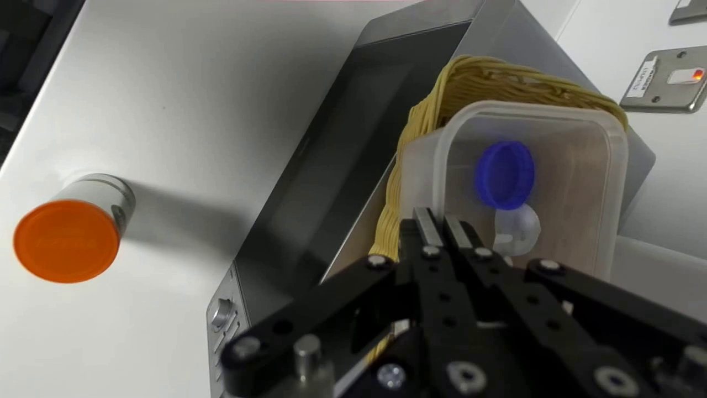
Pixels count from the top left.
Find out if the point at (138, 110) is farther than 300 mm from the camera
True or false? True.
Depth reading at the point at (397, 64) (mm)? 357 mm from the camera.
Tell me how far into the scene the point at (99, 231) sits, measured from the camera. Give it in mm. Around 337 mm.
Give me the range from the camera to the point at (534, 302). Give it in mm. It's roughly 99 mm from the lens.
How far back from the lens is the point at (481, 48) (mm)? Maybe 290 mm.
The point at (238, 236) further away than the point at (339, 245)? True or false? True.
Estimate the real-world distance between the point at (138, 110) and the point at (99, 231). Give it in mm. I'd say 167 mm.
